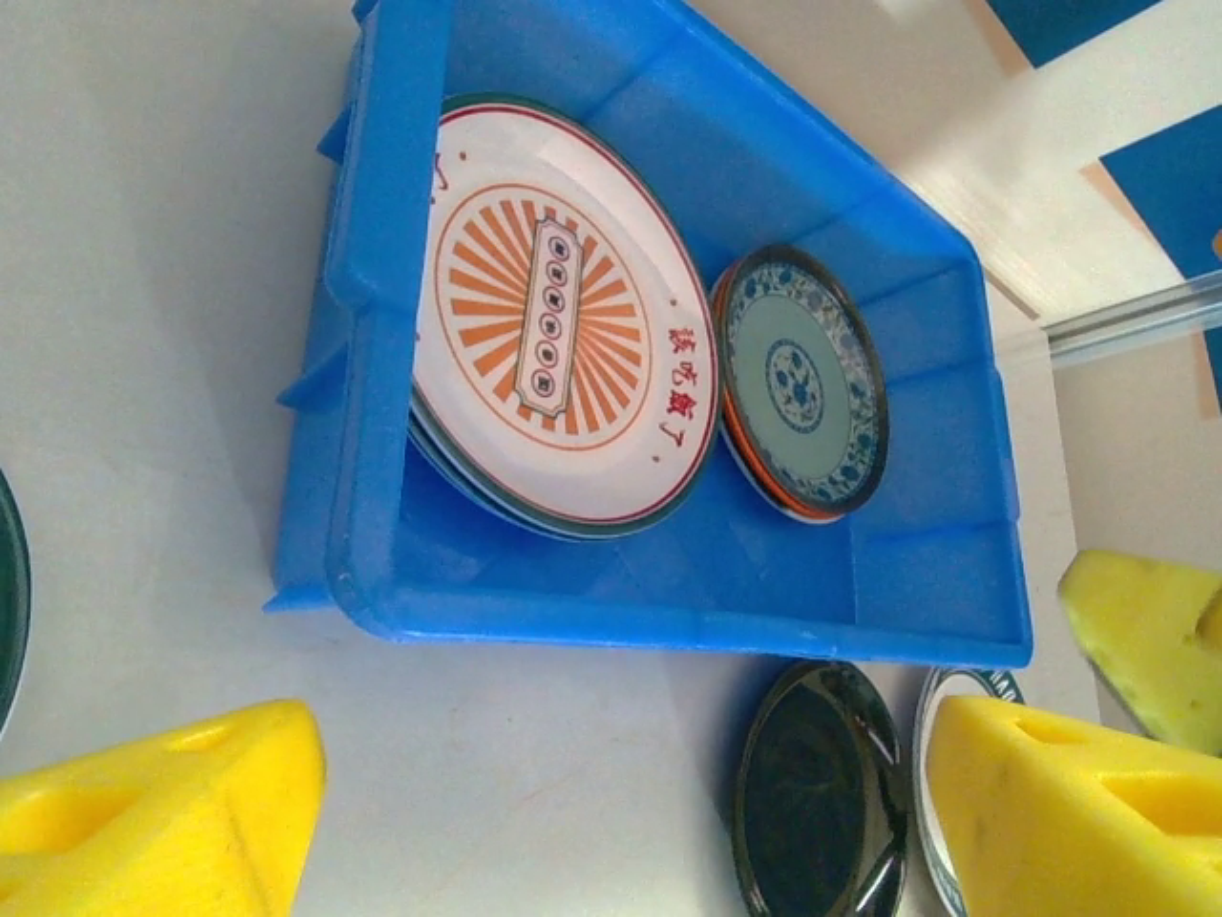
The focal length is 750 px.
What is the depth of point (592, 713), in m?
0.309
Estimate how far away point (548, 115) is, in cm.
30.9
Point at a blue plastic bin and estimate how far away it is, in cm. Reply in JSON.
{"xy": [913, 581], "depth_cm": 42.1}
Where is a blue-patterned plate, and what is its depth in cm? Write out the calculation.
Position in the image: (799, 362)
Edge pixels: (792, 250), (815, 518)
Apparent size = sqrt((815 - 792)^2 + (518 - 250)^2) = 269 px
True size ≈ 15.0 cm
Distance = focal length * true size / apparent size = 750 * 15.0 / 269 = 41.8 cm
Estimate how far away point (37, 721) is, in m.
0.192
